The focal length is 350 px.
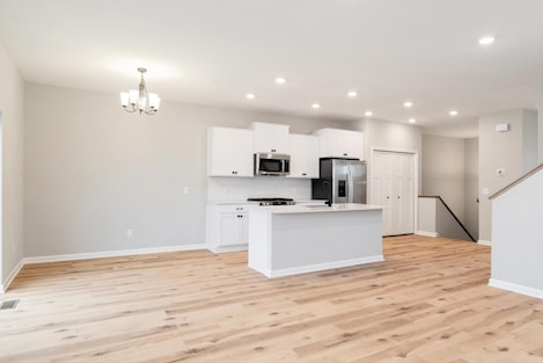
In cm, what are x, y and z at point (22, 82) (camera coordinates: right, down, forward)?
(-351, -139, 510)

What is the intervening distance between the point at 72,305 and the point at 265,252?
7.09 ft

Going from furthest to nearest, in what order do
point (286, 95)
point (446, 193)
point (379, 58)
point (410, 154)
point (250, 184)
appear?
point (446, 193)
point (410, 154)
point (250, 184)
point (286, 95)
point (379, 58)

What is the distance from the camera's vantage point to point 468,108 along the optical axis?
6.33m

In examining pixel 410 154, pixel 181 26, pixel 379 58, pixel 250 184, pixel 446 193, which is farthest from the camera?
pixel 446 193

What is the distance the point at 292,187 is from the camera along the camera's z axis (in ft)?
23.9

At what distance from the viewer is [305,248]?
4659 millimetres

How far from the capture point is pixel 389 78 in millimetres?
4695

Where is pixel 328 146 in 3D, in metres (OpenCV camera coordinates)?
(1.19, -0.72, 7.17)

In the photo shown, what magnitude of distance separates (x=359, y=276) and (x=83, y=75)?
455 centimetres

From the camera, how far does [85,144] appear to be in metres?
5.60

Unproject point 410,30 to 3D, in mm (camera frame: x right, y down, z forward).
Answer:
(1314, -1416, 3220)

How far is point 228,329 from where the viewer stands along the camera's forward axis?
112 inches

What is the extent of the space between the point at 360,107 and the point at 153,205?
4163 millimetres

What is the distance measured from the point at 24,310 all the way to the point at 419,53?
475 centimetres

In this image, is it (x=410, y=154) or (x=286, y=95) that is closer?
(x=286, y=95)

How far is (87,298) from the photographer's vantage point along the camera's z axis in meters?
3.68

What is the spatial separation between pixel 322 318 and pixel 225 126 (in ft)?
14.4

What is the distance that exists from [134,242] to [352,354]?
14.8ft

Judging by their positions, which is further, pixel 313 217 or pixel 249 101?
pixel 249 101

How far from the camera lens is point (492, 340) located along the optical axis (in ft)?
8.42

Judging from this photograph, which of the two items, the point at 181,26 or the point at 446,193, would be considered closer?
the point at 181,26

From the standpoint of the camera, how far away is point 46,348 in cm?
259
